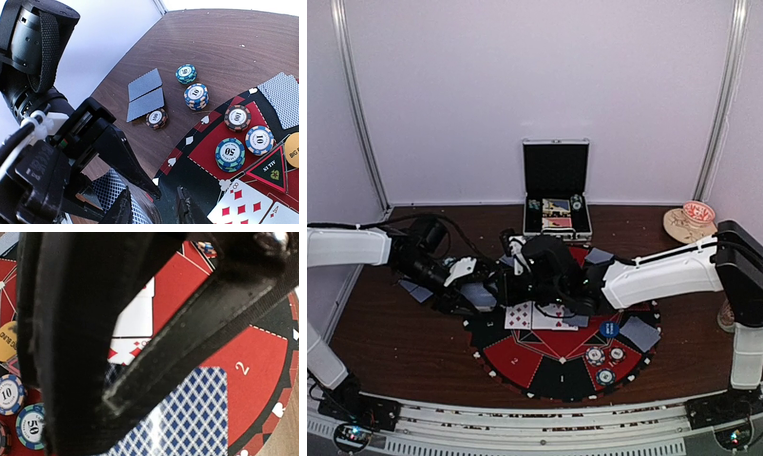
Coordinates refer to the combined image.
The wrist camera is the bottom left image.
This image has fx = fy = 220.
**Q: distance between the orange disc seen at (3, 340) and the point at (156, 283), in metres?**
It's about 0.183m.

**How far into the scene is the point at (202, 383), counting from the camera, in metres?**
That's 0.069m.

**Depth reading at the orange disc seen at (3, 340), in metres?**
The depth is 0.203m.

**Is the point at (156, 283) more remote from the camera than the point at (160, 428)?**
Yes.

**the point at (196, 284) further than 0.4m from cam**
No.

**Is the point at (256, 335) set back farther from the camera than the point at (234, 280)?**
Yes.

**Can you tell how far the point at (179, 295) is from the camera, in metres?**
Roughly 0.230m.

**what is distance between the point at (256, 335) and the point at (160, 428)
(in metres)**
Roughly 0.186m in a straight line.

